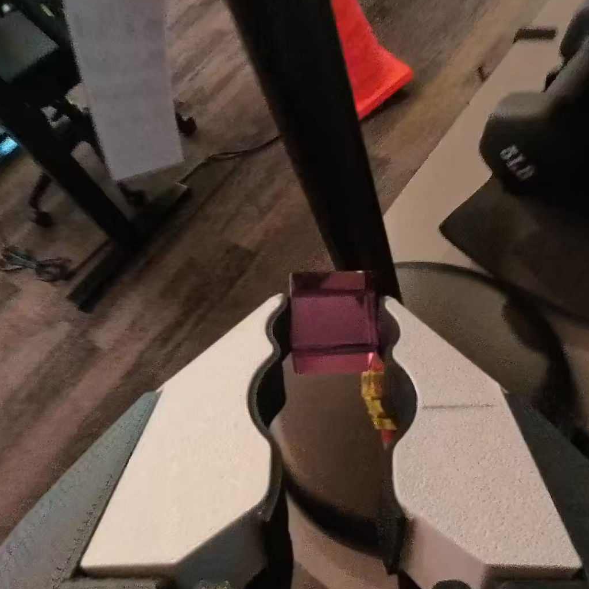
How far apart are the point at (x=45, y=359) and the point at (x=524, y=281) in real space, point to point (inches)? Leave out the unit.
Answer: 59.2
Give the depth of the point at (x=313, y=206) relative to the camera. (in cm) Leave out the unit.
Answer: 19.3
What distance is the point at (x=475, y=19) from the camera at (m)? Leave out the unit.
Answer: 1.838
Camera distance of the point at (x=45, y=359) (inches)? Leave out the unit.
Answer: 59.2
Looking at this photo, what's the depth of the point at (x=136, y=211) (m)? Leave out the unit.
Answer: 1.778
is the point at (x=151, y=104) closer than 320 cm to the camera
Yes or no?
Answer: yes
